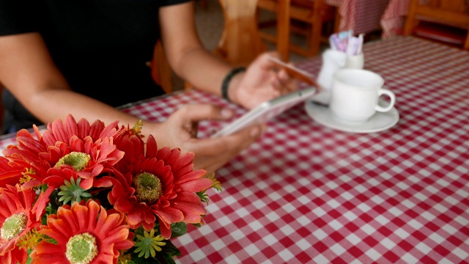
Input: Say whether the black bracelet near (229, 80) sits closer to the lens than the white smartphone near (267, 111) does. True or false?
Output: false
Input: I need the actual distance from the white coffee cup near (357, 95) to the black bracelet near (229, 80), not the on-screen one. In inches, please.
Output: 9.9 in
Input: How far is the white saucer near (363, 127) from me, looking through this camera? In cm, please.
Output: 89.2 cm
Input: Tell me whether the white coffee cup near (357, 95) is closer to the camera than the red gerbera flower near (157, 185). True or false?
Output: false
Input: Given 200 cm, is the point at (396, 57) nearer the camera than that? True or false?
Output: true
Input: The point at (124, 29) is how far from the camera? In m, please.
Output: 1.083 m
